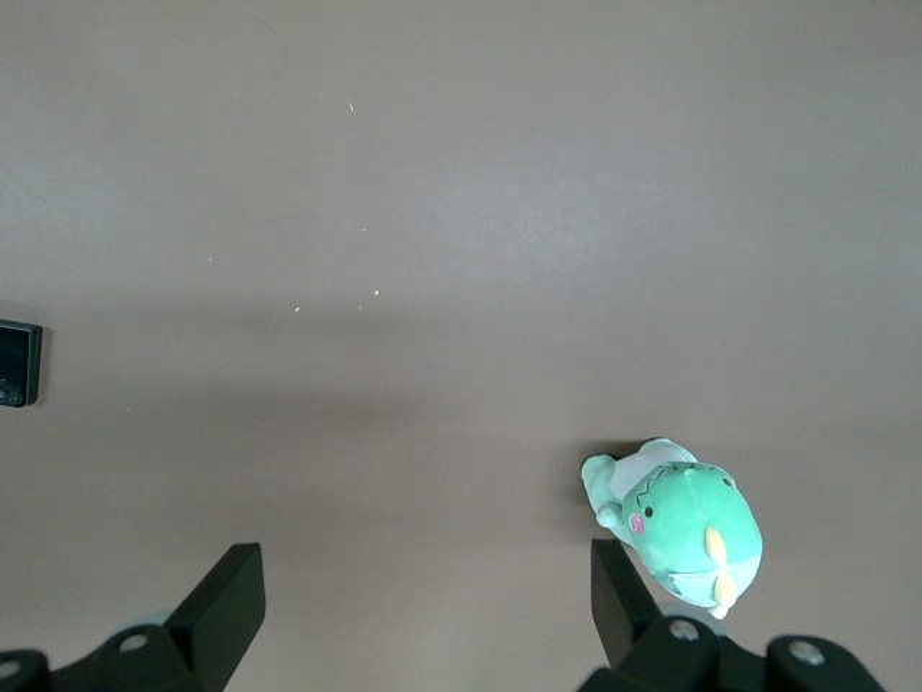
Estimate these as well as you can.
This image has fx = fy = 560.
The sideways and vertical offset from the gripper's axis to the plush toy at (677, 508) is 177 mm to the right and 93 mm down.
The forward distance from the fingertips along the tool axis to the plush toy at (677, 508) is 253 mm.
